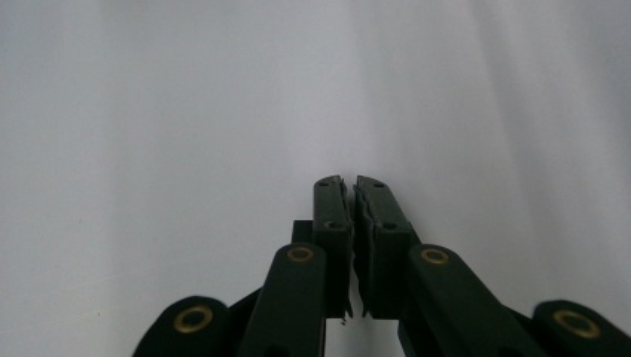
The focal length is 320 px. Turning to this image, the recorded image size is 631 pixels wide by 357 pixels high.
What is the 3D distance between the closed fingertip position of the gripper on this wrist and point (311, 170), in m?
0.017

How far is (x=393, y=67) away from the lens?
0.126m

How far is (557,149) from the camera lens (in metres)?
0.112

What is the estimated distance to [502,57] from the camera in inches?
4.78

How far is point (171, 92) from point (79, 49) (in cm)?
5.4

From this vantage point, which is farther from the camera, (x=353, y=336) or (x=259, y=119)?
(x=259, y=119)

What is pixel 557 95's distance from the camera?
116mm

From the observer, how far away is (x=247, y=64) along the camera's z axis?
135 millimetres

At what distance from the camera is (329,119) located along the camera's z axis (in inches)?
4.93

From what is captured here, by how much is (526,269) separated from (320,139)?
0.274 feet

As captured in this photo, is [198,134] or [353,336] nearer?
[353,336]

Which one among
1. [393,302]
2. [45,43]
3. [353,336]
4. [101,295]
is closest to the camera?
[393,302]

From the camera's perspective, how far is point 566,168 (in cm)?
11.1

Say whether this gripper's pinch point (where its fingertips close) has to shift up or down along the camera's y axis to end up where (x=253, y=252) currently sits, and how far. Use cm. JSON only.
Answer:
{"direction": "down", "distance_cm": 2.1}

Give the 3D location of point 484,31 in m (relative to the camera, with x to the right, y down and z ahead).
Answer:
(0.066, -0.057, 0.124)

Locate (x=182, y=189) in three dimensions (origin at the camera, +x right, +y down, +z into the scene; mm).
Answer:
(-52, 5, 127)

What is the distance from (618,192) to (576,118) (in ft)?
0.092

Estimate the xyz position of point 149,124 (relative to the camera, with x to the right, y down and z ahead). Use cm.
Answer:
(-6.9, -2.3, 13.5)

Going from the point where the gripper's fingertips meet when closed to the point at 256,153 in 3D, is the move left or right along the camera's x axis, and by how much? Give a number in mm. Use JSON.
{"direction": "left", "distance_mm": 32}

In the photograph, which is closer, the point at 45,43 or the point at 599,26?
the point at 599,26

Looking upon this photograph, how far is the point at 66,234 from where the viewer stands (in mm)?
130

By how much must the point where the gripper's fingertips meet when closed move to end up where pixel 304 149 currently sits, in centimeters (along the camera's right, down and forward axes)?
(-1.3, -1.8, 1.2)

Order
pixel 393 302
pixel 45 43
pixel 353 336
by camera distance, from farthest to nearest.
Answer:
1. pixel 45 43
2. pixel 353 336
3. pixel 393 302

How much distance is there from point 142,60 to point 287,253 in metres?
0.121

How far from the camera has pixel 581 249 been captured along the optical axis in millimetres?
105

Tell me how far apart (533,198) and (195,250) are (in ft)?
0.401

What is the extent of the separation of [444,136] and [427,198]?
24 mm
